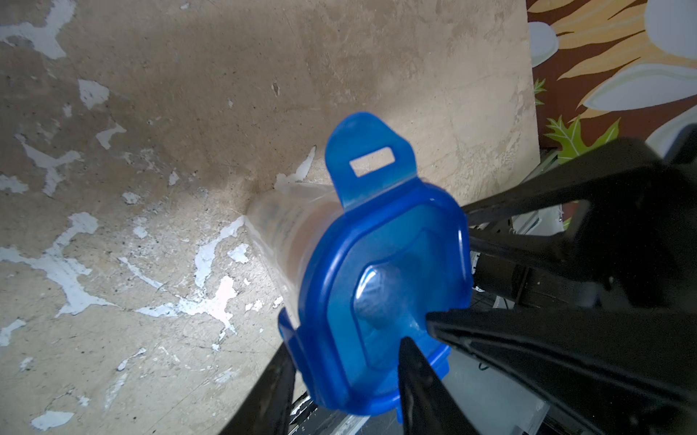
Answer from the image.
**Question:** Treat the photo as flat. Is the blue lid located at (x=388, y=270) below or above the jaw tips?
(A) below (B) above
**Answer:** (B)

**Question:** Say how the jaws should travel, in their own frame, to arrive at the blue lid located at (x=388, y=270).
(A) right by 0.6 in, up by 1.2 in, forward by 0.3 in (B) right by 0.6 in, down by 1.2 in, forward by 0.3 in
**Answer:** (A)

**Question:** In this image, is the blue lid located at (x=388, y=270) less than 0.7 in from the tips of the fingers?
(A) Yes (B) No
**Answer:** (B)

